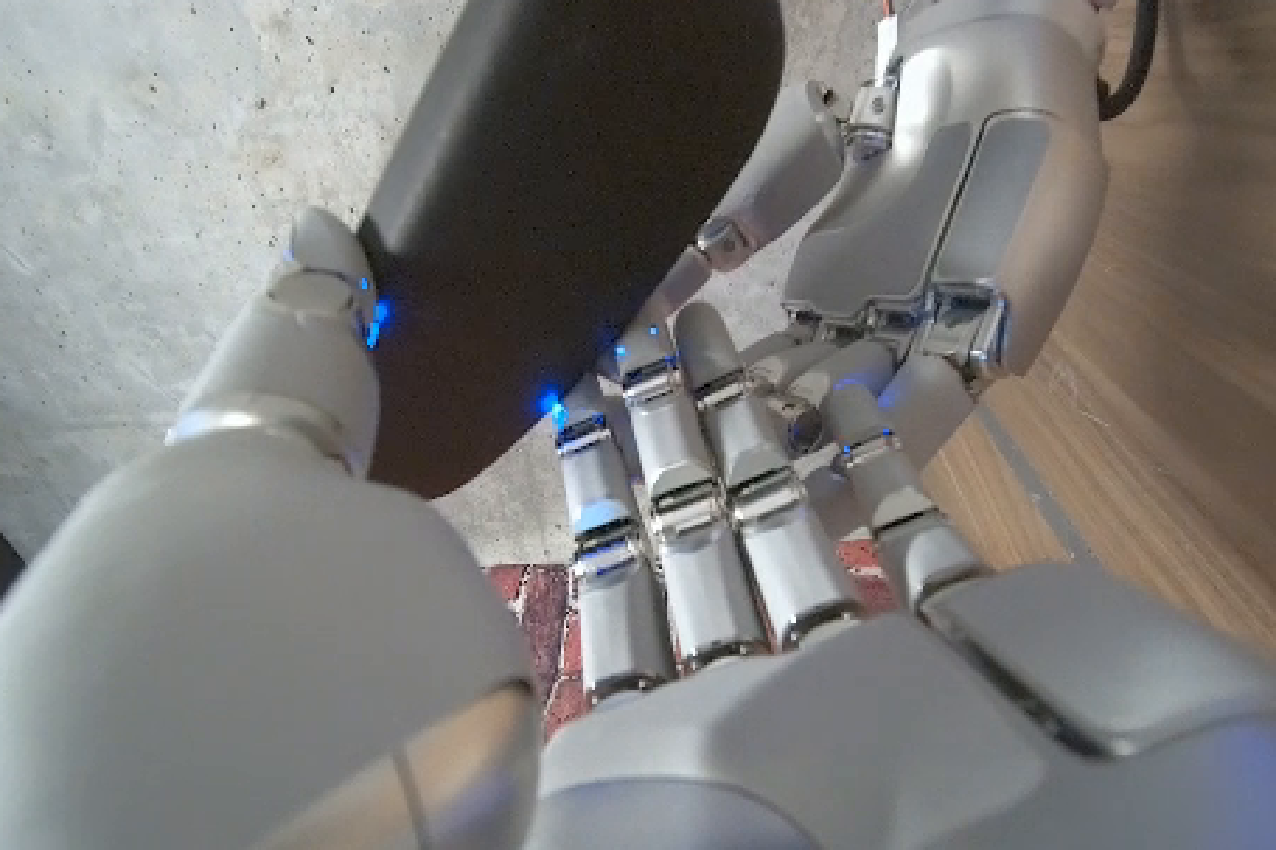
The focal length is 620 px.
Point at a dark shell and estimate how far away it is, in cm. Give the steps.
Location: (556, 178)
Opposite edges: (399, 143), (662, 275)
Size in the image = sqrt((662 - 399)**2 + (275 - 143)**2) = 294 px
True size ~ 5.2 cm
Distance from the camera = focal length * true size / size in the image = 620 * 5.2 / 294 = 11.0 cm
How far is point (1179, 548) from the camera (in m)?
0.24
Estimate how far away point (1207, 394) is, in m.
0.23
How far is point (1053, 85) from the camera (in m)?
0.16
